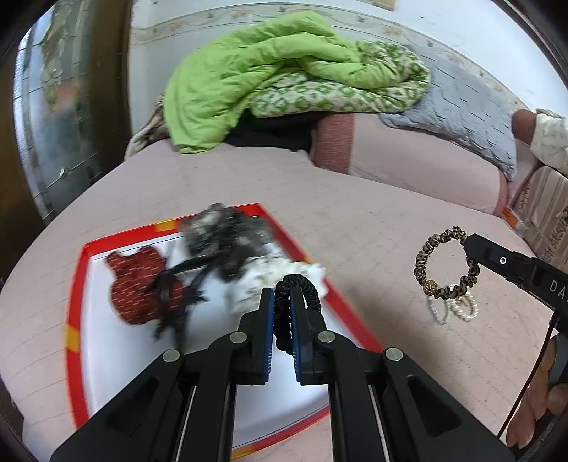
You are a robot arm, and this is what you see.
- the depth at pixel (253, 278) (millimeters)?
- 185 mm
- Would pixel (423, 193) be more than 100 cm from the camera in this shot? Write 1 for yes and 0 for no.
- 0
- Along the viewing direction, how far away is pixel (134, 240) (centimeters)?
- 24.1 cm
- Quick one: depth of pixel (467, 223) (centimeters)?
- 43.9 cm
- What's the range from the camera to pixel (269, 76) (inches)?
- 20.4 in
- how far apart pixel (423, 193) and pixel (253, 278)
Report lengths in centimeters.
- 62.0 cm
